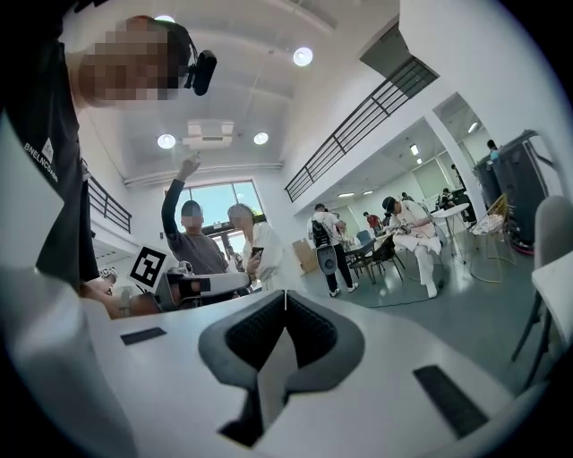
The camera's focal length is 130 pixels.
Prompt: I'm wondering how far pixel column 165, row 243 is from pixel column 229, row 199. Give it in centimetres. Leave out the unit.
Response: 274.1

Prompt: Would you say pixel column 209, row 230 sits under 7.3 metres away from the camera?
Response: Yes.

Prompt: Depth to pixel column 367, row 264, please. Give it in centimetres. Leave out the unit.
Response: 205.1

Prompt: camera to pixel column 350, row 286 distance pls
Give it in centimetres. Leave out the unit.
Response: 209.9

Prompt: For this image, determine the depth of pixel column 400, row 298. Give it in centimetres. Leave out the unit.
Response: 120.1

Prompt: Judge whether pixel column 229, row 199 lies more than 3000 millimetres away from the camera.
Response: Yes.

